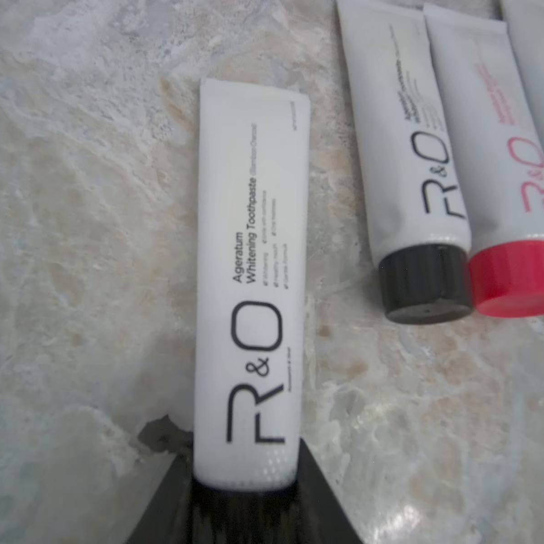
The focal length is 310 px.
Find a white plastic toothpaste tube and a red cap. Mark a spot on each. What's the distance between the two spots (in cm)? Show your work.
White plastic toothpaste tube: at (415, 208), depth ≈ 10.3 cm
Red cap: at (518, 276), depth ≈ 10.4 cm
Offset across the image ≈ 4.1 cm
Depth offset = 10.4 - 10.3 = 0.1 cm
Straight-line distance = √(offset across the image² + depth offset²) = √(4.1² + 0.1²) = 4.1 cm
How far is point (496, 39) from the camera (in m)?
0.16
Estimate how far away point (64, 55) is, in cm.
12.5
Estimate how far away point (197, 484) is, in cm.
7.4
